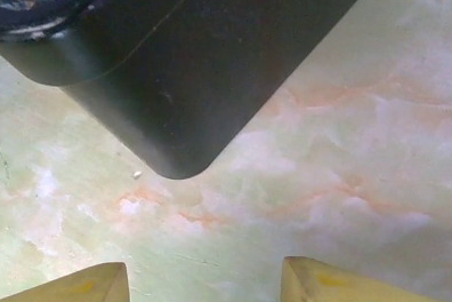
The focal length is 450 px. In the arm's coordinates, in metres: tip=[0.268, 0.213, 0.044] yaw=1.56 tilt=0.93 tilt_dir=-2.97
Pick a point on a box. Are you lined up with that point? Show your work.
Box: pixel (204, 26)
Spot straight below the gripper: (233, 294)
Gap right in the picture ≈ 0.007 m, ignoring height (the point only appears left of the landing spot because of the viewpoint)
Gap up in the picture ≈ 0.047 m
Picture right, in the arm's axes = (cos(yaw), sin(yaw)) = (cos(1.56), sin(1.56)) = (0.011, 1.000)
Picture up, in the arm's axes = (-sin(yaw), cos(yaw)) = (-1.000, 0.011)
Move = gap right * picture right + gap up * picture up = 0.007 * (0.011, 1.000) + 0.047 * (-1.000, 0.011) = (-0.047, 0.008) m
Target = tip + move = (0.268, 0.213) + (-0.047, 0.008) = (0.221, 0.221) m
Length of the move = sqrt((-0.047)^2 + 0.008^2) = 0.048 m
Lined up (within 0.02 m)? 0.048 >= 0.02, so no
